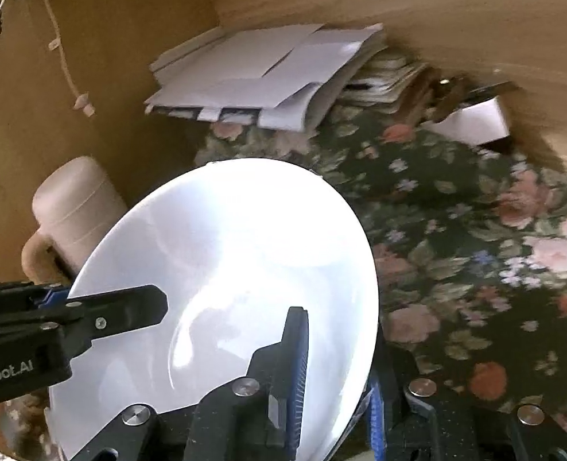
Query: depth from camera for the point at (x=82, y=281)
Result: The point at (x=82, y=281) sits about 15.3 cm away.
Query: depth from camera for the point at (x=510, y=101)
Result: The point at (x=510, y=101) sits about 27.5 cm away.
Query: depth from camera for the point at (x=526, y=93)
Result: The point at (x=526, y=93) sits about 25.8 cm away.
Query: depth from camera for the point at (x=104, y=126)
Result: The point at (x=104, y=126) sits about 33.5 cm away.
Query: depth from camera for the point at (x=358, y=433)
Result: The point at (x=358, y=433) sits about 18.2 cm away.
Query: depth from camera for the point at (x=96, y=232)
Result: The point at (x=96, y=232) sits about 28.6 cm away.
